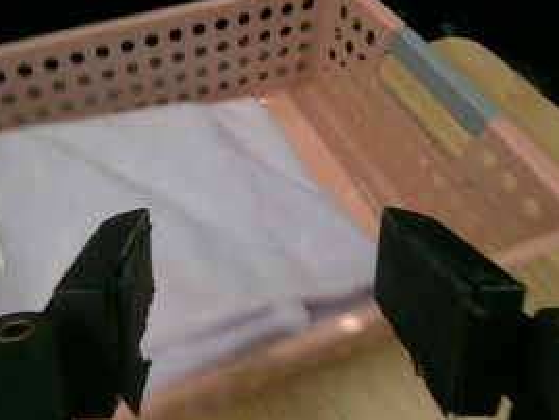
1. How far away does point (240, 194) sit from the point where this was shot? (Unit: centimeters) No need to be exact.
approximately 24 cm
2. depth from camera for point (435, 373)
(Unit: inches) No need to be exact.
approximately 3 in
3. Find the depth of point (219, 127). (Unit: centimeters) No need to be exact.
approximately 27 cm
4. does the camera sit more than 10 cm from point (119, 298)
no
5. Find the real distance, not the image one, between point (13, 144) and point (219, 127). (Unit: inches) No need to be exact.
approximately 5 in
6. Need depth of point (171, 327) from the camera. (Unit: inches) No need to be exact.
approximately 7 in
